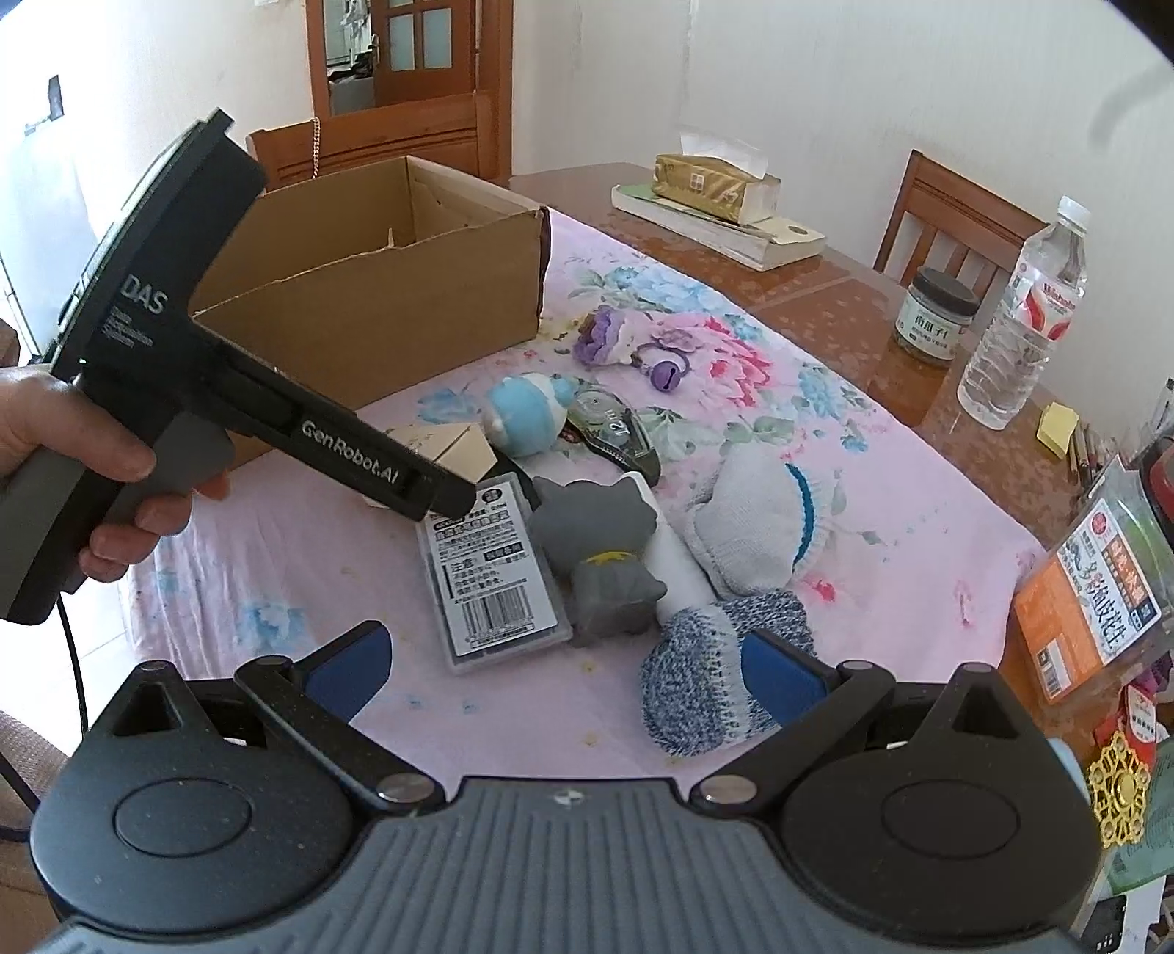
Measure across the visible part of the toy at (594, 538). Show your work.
Actual span ≈ 7.1 cm
Opposite edges: (586, 481), (609, 635)
Span in the image = √((609 − 586)² + (635 − 481)²) = 156 px
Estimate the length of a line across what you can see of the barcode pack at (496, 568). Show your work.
Actual span ≈ 5.1 cm
Opposite edges: (432, 588), (543, 555)
Span in the image = √((543 − 432)² + (588 − 555)²) = 116 px
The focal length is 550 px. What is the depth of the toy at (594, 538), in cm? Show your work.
Depth = focal length × actual span ÷ span in the image = 550 × 7.1 ÷ 156 = 25.0 cm
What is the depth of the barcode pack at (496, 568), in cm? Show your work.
Depth = focal length × actual span ÷ span in the image = 550 × 5.1 ÷ 116 = 24.2 cm
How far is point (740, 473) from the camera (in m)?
0.248
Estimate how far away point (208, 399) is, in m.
0.134
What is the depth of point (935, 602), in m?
0.254
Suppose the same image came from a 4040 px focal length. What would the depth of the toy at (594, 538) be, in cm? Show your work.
Depth = focal length × actual span ÷ span in the image = 4040 × 7.1 ÷ 156 = 183.9 cm
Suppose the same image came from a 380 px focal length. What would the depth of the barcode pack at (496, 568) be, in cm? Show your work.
Depth = focal length × actual span ÷ span in the image = 380 × 5.1 ÷ 116 = 16.7 cm
